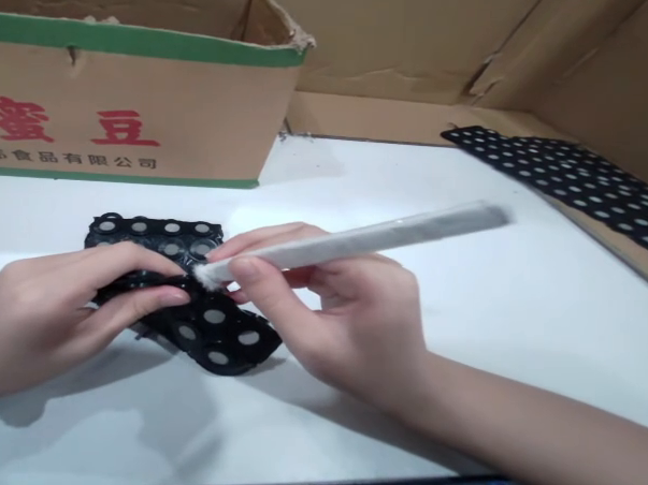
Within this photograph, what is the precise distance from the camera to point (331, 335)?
0.140 metres

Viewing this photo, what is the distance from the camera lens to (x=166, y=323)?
0.170 m

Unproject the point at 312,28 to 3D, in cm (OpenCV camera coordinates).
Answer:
(-1.3, -41.9, 47.4)

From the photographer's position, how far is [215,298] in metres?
0.161

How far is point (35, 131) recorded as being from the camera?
0.196 metres

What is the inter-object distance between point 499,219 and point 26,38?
259 mm

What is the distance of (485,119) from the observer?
62.3cm

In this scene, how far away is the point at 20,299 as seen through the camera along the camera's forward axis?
0.321 ft

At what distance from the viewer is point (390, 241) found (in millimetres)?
119

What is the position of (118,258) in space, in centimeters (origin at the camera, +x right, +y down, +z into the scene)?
(-8.1, 1.0, 12.0)

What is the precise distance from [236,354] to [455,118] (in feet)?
1.918

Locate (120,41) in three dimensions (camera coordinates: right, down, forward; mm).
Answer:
(-115, -157, 158)

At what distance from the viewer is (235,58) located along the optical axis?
7.42 inches

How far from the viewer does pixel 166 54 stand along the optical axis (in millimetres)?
173

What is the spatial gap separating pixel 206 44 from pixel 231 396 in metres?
0.267
